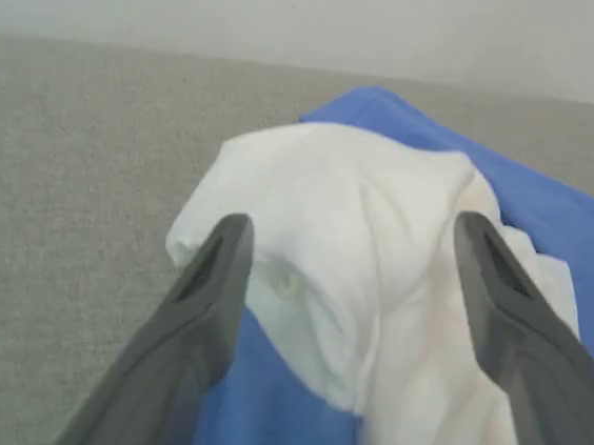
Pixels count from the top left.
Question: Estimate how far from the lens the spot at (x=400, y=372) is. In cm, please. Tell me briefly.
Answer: From the viewpoint of this photo, the spot at (x=400, y=372) is 11.9 cm away.

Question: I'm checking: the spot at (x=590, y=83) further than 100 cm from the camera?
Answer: No.

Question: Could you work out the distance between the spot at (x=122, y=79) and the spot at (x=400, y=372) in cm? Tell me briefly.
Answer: The Euclidean distance from the spot at (x=122, y=79) to the spot at (x=400, y=372) measures 23.4 cm.

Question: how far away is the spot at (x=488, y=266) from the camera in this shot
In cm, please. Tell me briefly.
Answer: The spot at (x=488, y=266) sits 8.8 cm from the camera.

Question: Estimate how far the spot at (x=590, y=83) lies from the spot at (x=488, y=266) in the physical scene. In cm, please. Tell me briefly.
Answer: From the spot at (x=488, y=266) to the spot at (x=590, y=83) it is 71.2 cm.

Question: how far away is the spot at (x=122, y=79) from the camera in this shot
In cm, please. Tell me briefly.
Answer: The range from the camera to the spot at (x=122, y=79) is 28.8 cm.

